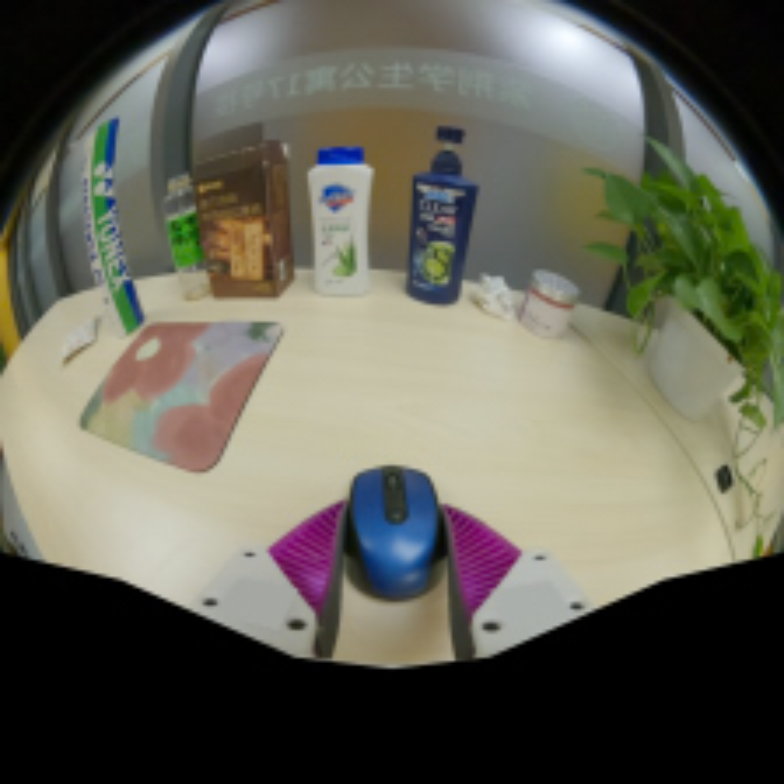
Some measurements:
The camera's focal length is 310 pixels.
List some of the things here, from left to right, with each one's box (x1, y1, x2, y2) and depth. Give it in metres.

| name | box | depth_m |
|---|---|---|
| floral mouse pad | [80, 322, 284, 472] | 0.259 |
| clear green-label bottle | [164, 175, 210, 301] | 0.296 |
| brown box | [196, 140, 294, 298] | 0.288 |
| white bottle | [308, 147, 374, 298] | 0.292 |
| dark blue pump bottle | [406, 126, 480, 304] | 0.295 |
| crumpled white tissue | [472, 276, 514, 318] | 0.383 |
| white jar | [518, 270, 581, 340] | 0.337 |

